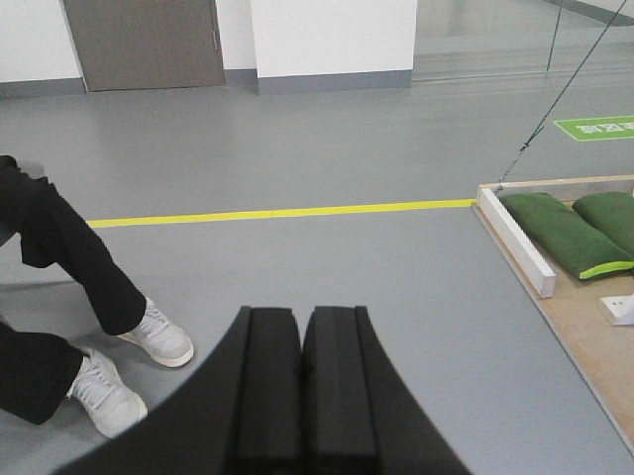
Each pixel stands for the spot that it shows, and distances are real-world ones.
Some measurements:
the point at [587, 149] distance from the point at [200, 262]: 1.78 metres
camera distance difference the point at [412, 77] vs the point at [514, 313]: 1.79 metres
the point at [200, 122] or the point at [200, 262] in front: the point at [200, 262]
